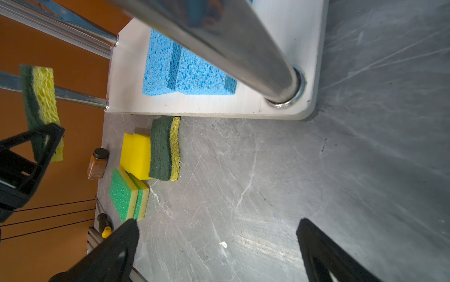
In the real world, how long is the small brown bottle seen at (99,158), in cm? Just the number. 11.1
